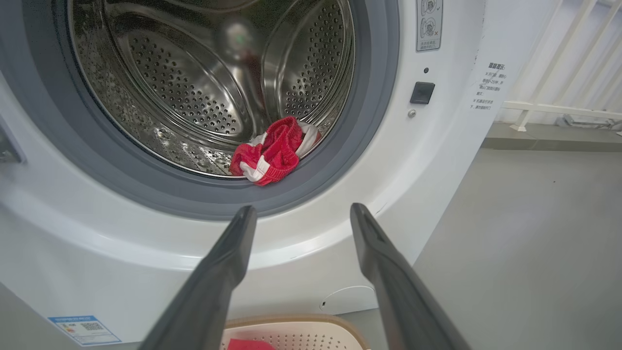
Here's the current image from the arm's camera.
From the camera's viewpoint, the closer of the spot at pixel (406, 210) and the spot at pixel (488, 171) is the spot at pixel (406, 210).
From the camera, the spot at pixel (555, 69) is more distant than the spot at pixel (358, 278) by 732 mm.
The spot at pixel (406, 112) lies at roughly 257 mm from the camera.
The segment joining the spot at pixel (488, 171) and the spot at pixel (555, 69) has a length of 671 mm.
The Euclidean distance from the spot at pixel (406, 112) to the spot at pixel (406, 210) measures 140 mm.
